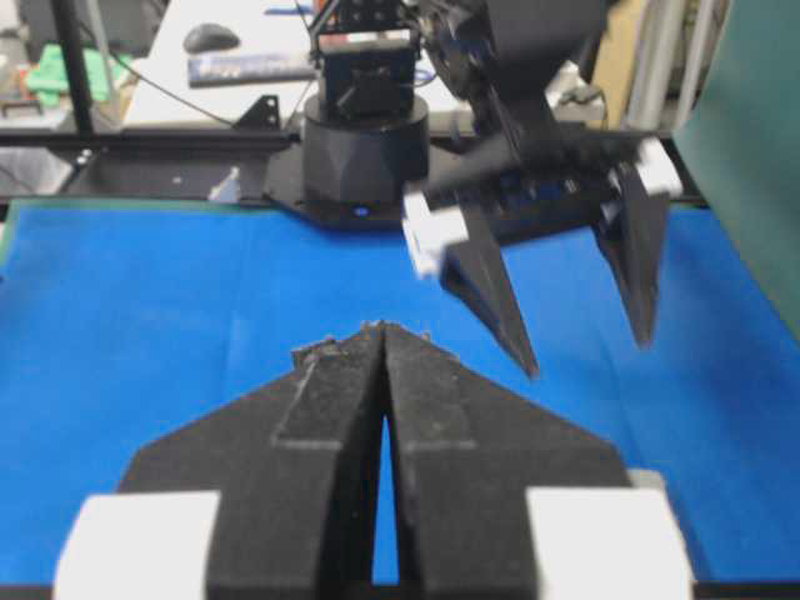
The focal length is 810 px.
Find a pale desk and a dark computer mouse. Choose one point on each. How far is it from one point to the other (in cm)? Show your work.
Pale desk: pixel (278, 34), depth ≈ 140.2 cm
Dark computer mouse: pixel (210, 35), depth ≈ 134.9 cm
Gap in the image plane ≈ 10.6 cm
Depth gap = 140.2 - 134.9 = 5.3 cm
Total distance = sqrt(gap in the image plane^2 + depth gap^2) = sqrt(10.6^2 + 5.3^2) = 11.9 cm
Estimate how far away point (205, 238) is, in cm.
74.6
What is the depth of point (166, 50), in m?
1.343
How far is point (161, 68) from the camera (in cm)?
127.5
